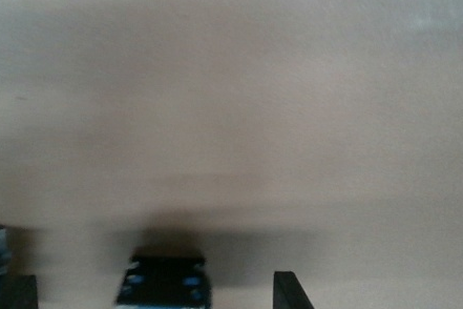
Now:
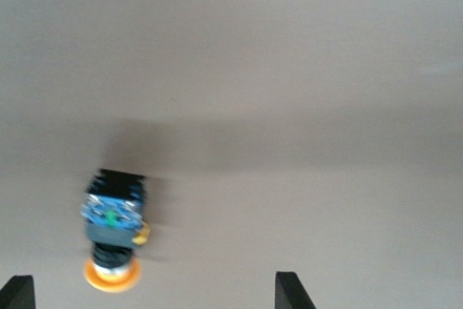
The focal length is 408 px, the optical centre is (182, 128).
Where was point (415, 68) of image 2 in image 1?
[399, 23]
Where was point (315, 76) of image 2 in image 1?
[237, 45]
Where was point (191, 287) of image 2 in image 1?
out of view
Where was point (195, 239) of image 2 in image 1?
out of view
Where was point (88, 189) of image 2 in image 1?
out of view
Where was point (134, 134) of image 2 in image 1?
out of view
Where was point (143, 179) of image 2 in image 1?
out of view
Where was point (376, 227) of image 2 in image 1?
[365, 295]
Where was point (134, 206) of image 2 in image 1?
out of view
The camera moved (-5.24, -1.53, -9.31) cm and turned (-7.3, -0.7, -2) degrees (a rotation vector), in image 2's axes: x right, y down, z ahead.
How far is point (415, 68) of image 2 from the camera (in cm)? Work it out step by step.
Match in image 1: (399, 23)
Lens distortion: small
Without the rotation = (399, 23) rotated by (7.3, 0.7, 2) degrees = (419, -27)
Disparity in y = -27 − 68 = -95 px
Pixels from centre = -27 − 128 = -155 px
Depth = (focal length × move down − pixels from centre × move ahead) / disparity = (408 × (-1.53) − (-155) × (-9.31)) / (-95) = (-624.24 − 1443.05) / (-95) = -2067.29 / (-95) = 21.8 cm
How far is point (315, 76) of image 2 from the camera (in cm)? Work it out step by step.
Match in image 1: (237, 45)
Lens distortion: small
Without the rotation = (237, 45) rotated by (7.3, 0.7, 2) degrees = (248, -9)
Disparity in y = -9 − 76 = -85 px
Pixels from centre = -9 − 128 = -137 px
Depth = (focal length × move down − pixels from centre × move ahead) / disparity = (408 × (-1.53) − (-137) × (-9.31)) / (-85) = (-624.24 − 1275.47) / (-85) = -1899.71 / (-85) = 22.3 cm
